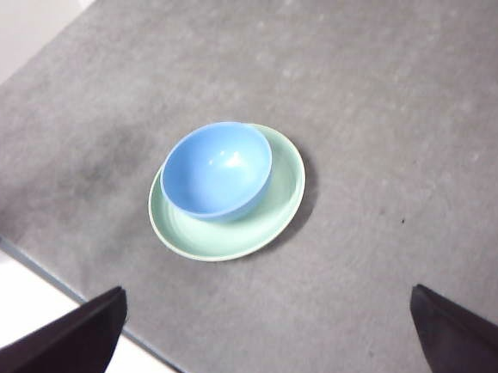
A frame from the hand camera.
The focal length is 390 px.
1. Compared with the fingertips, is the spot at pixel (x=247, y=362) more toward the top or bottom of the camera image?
The spot at pixel (x=247, y=362) is nearer the bottom of the camera image than the fingertips.
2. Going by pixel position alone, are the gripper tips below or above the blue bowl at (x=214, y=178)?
The gripper tips appear below the blue bowl at (x=214, y=178) in the image.
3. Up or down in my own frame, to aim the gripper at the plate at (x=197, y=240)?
To aim directly at the plate at (x=197, y=240), the end effector must shift, in its own frame, down.
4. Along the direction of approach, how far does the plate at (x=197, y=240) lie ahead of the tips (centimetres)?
The plate is 31.4 cm ahead.
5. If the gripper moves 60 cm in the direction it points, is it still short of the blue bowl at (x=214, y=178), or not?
nope
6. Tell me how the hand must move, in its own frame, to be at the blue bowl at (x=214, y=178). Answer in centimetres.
Shift 6.9 cm to the left, 7.6 cm down and 37.2 cm forward.
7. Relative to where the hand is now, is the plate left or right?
Easy: left.
